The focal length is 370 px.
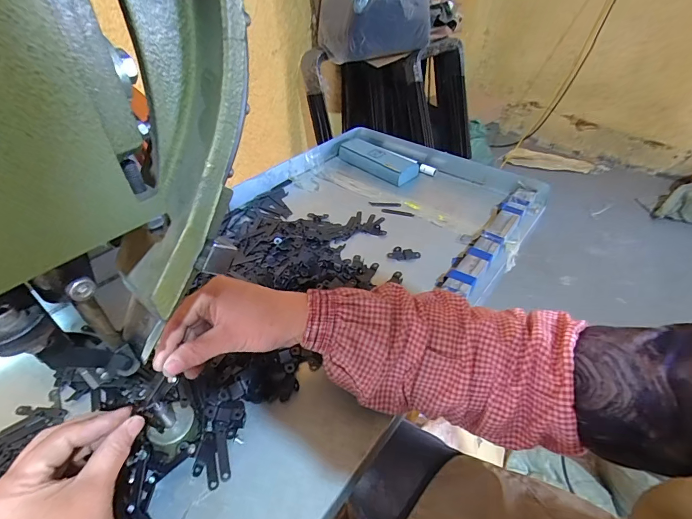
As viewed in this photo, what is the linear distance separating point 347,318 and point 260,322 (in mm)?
73

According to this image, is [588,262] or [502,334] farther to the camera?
[588,262]

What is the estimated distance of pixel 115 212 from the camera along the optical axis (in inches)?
7.18

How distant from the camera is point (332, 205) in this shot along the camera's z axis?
0.615 meters

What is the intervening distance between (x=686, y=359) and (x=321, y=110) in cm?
141.0

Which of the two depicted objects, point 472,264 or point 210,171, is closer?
point 210,171

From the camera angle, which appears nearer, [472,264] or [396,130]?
[472,264]

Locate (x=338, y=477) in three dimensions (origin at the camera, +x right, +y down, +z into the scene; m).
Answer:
(-0.006, 0.185, 0.313)

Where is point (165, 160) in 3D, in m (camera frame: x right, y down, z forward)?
(-0.107, -0.058, 0.217)

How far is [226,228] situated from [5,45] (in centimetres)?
45.5

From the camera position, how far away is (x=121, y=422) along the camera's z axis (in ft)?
0.917

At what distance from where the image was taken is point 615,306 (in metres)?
1.577

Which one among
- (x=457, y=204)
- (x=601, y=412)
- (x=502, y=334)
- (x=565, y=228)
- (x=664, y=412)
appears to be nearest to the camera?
(x=664, y=412)

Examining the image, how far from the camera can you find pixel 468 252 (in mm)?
501

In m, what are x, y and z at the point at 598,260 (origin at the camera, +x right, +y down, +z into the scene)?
(1.218, 0.004, 1.777)

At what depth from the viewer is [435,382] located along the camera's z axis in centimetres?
32.9

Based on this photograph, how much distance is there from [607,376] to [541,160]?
8.488 ft

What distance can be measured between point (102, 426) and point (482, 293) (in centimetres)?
41.6

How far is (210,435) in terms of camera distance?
33.6 centimetres

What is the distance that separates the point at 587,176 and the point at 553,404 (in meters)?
2.557

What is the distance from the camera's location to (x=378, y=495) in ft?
1.633

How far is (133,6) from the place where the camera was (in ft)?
0.576

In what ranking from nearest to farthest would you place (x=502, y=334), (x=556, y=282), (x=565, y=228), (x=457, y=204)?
1. (x=502, y=334)
2. (x=457, y=204)
3. (x=556, y=282)
4. (x=565, y=228)
